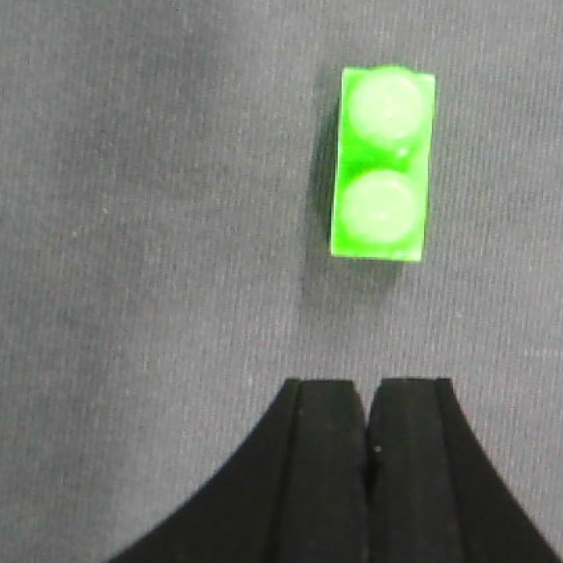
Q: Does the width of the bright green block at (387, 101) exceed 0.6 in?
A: yep
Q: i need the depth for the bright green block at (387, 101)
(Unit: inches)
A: 7.8
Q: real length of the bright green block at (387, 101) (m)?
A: 0.060
